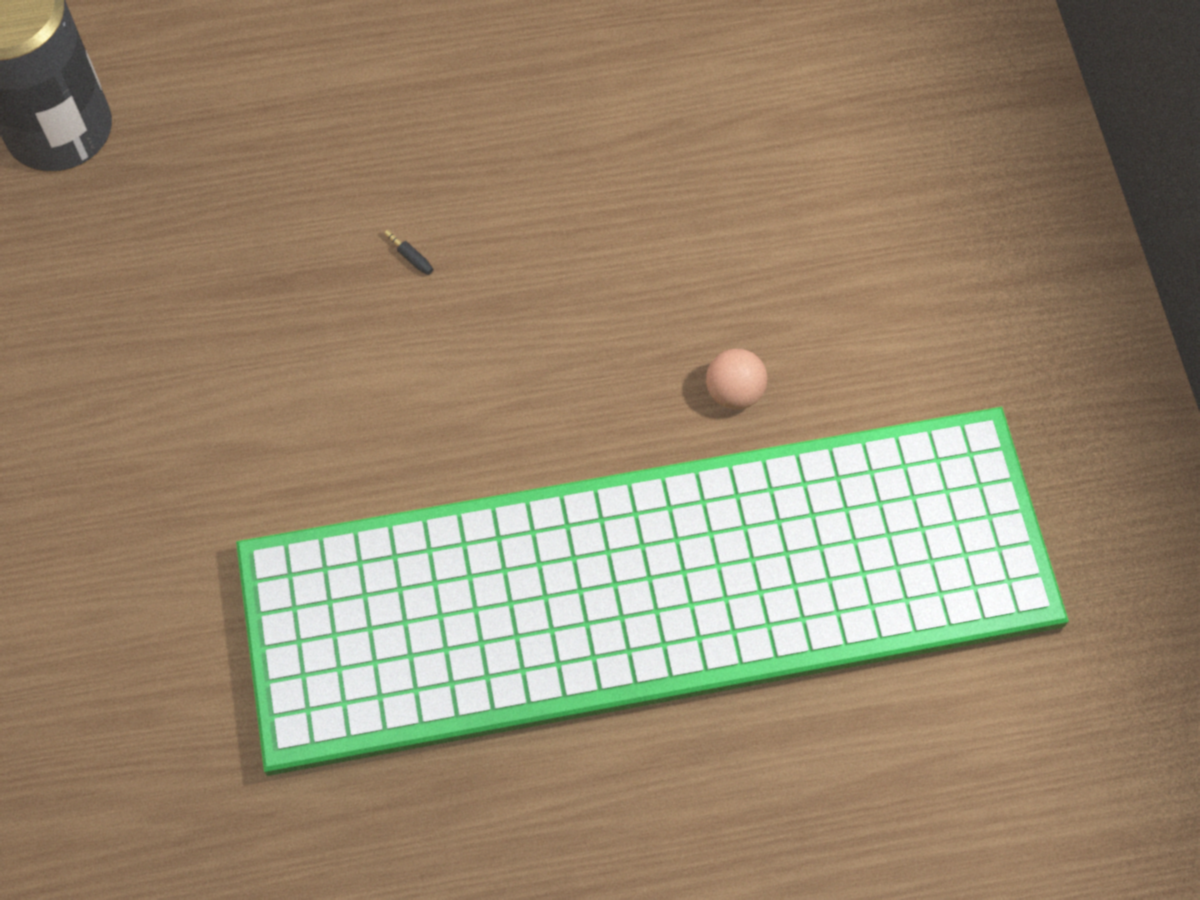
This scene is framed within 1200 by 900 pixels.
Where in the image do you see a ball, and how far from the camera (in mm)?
(736, 379), 1021 mm

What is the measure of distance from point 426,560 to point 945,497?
28.6 cm

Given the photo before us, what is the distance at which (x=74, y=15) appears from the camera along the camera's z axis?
3.797 feet

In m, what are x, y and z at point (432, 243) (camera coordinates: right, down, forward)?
(-0.100, -0.123, 1.092)

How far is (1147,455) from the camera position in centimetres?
104.0

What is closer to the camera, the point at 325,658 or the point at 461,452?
the point at 325,658

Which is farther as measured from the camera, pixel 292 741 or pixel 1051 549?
pixel 1051 549

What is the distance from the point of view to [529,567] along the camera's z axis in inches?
39.18

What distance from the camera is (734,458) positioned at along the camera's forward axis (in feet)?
3.353

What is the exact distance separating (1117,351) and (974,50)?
8.70 inches

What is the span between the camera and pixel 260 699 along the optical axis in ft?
3.164

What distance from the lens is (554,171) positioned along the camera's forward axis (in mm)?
1113

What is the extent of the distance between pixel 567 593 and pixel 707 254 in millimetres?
233

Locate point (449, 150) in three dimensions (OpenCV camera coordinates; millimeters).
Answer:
(-92, -182, 1119)

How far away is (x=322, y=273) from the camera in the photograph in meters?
1.084

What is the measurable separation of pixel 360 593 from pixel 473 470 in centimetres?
9.9

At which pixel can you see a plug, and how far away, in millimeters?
(411, 254), 1080 millimeters

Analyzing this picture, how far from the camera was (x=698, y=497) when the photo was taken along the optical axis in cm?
100.9

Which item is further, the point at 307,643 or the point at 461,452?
the point at 461,452
